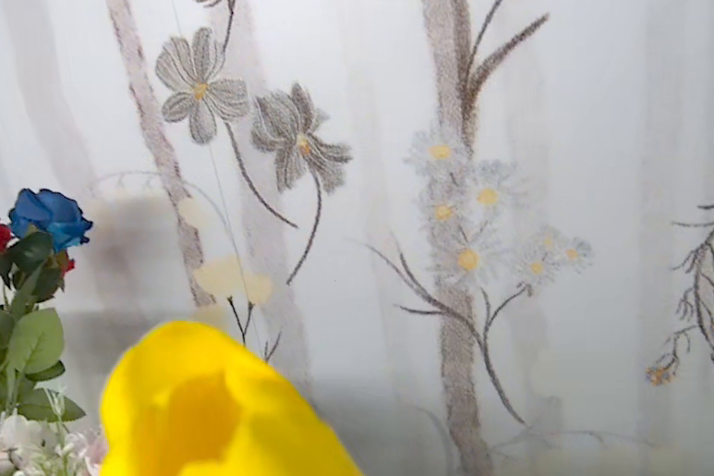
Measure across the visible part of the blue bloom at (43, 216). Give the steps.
True size ≈ 6.6 cm
Endpoints: (13, 208), (89, 230)
Apparent size = √((89 - 13)² + (230 - 208)²) = 79 px
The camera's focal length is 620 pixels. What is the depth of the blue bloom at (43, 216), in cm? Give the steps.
Depth = focal length × true size / apparent size = 620 × 6.6 / 79 = 51.8 cm
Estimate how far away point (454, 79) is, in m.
0.522
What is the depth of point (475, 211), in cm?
55.8
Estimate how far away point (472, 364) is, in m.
0.614
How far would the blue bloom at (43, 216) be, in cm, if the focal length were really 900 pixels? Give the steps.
Depth = focal length × true size / apparent size = 900 × 6.6 / 79 = 75.2 cm
